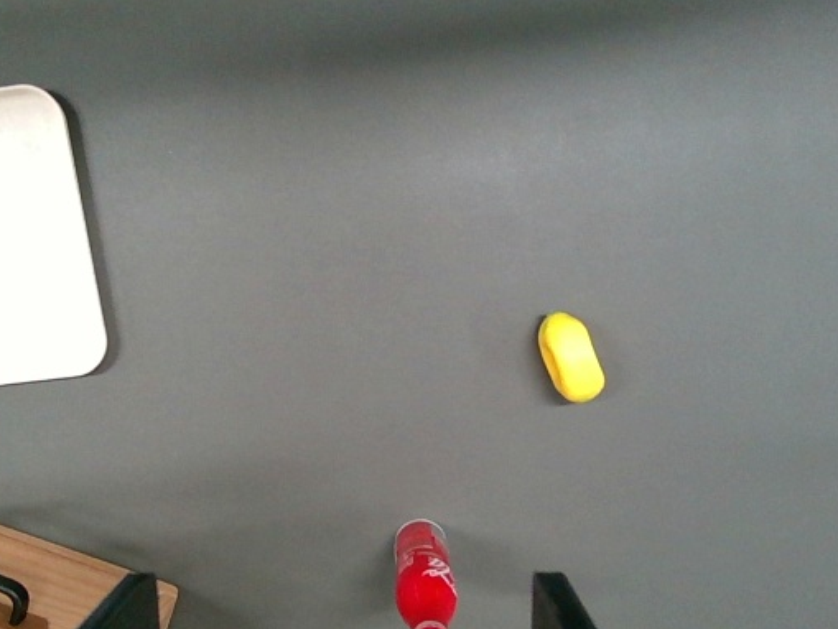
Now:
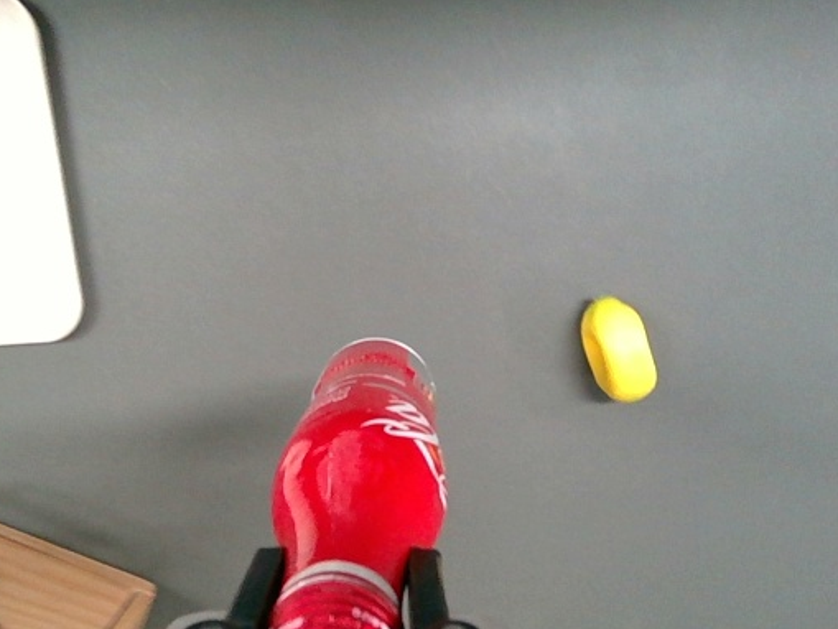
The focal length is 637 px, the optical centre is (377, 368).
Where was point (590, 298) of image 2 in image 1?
[544, 313]
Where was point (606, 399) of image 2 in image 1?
[562, 400]
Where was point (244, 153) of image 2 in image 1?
[240, 208]
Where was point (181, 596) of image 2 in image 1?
[202, 597]
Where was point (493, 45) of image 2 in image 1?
[445, 106]
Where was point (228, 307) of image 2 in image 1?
[232, 338]
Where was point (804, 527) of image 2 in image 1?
[755, 508]
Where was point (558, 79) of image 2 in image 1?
[503, 131]
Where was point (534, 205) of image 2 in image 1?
[490, 237]
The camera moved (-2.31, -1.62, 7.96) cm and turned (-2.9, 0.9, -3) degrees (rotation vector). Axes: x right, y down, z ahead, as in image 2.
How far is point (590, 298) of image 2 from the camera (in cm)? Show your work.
In image 1: (544, 313)
Lens distortion: small
With the camera's turn undone = (544, 313) rotated by (2.9, -0.9, 3) degrees = (538, 289)
Shift in x = 538 - 590 = -52 px
Pixels from centre = 538 - 377 = 161 px
Depth = (focal length × move right - pixels from centre × move ahead) / shift = (637 × (-2.31) - 161 × 7.96) / (-52) = (-1471.47 - 1281.56) / (-52) = -2753.03 / (-52) = 52.9 cm
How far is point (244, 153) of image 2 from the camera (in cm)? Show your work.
In image 1: (240, 208)
Lens distortion: small
With the camera's turn undone = (240, 208) rotated by (2.9, -0.9, 3) degrees = (237, 165)
Shift in y = 165 - 153 = 12 px
Pixels from centre = 165 - 368 = -203 px
Depth = (focal length × move down - pixels from centre × move ahead) / shift = (637 × (-1.62) - (-203) × 7.96) / 12 = (-1031.94 - (-1615.88)) / 12 = 583.94 / 12 = 48.7 cm
